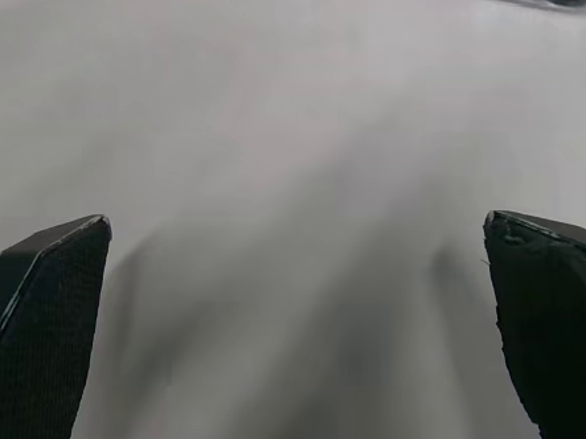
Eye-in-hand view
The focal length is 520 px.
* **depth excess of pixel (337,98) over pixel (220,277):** 42 millimeters
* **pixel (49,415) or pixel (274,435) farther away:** pixel (274,435)
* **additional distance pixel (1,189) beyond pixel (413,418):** 31 millimeters
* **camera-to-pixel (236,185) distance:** 144 millimeters
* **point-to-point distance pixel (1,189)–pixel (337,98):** 106 millimeters
